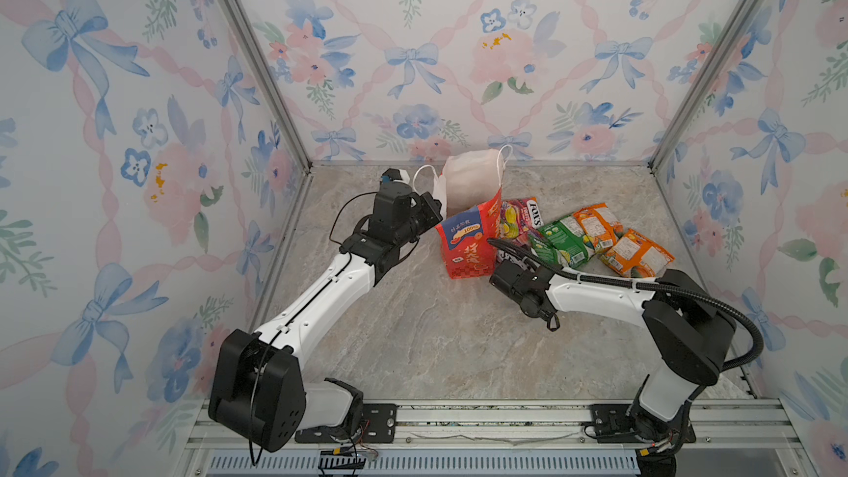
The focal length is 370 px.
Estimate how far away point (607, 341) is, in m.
0.867
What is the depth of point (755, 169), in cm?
85.1
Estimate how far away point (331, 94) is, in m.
1.066
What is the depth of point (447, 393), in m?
0.796
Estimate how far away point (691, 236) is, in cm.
109.4
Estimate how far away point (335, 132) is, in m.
1.180
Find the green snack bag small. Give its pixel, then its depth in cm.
(567, 234), 102.2 cm
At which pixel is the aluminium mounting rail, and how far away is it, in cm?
(434, 439), 74.1 cm
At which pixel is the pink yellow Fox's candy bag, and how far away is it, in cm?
(519, 217), 106.3 cm
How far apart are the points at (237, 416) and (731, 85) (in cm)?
121.0
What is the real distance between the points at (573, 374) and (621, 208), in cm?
53.0
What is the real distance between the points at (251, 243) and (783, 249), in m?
1.247
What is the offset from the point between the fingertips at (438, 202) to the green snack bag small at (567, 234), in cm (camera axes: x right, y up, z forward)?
34.7, -9.1, 19.2
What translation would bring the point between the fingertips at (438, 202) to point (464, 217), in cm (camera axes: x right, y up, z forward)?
5.8, -3.1, -4.4
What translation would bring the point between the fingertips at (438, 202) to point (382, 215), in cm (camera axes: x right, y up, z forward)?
-8.2, -2.2, -21.3
